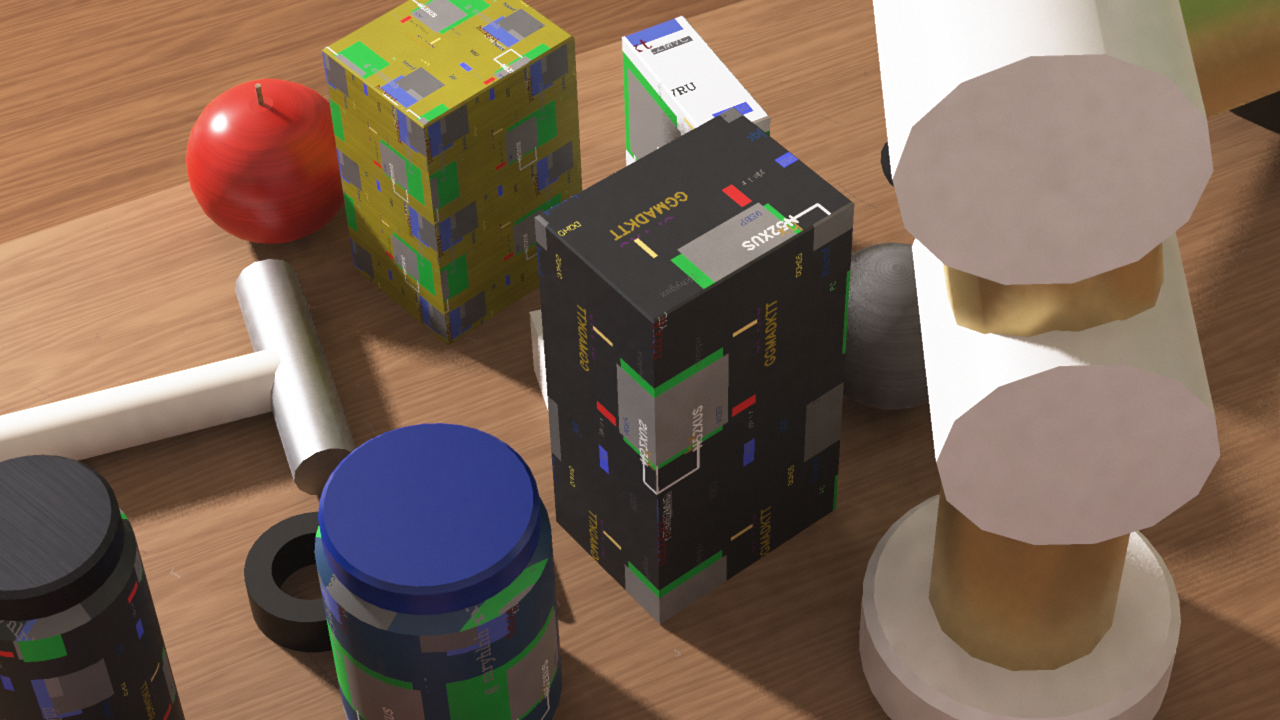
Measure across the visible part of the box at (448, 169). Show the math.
Real size ~ 9.9 cm
Opposite edges: (342, 185), (579, 150)
Size in the image = sqrt((579 - 342)**2 + (185 - 150)**2) = 240 px
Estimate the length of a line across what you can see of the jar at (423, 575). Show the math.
Real size ~ 7.9 cm
Opposite edges: (320, 584), (553, 566)
Size in the image = sqrt((553 - 320)**2 + (584 - 566)**2) = 234 px
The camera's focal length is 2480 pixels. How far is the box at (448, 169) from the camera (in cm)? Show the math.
Depth = focal length * real size / size in the image = 2480 * 9.9 / 240 = 102.3 cm
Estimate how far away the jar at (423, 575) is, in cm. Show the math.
Depth = focal length * real size / size in the image = 2480 * 7.9 / 234 = 83.7 cm
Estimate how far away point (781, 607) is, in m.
0.939
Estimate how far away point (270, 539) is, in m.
0.942
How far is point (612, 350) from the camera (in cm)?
84.8
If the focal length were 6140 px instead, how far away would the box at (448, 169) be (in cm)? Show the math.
Depth = focal length * real size / size in the image = 6140 * 9.9 / 240 = 253.3 cm
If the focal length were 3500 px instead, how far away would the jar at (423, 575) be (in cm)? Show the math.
Depth = focal length * real size / size in the image = 3500 * 7.9 / 234 = 118.2 cm
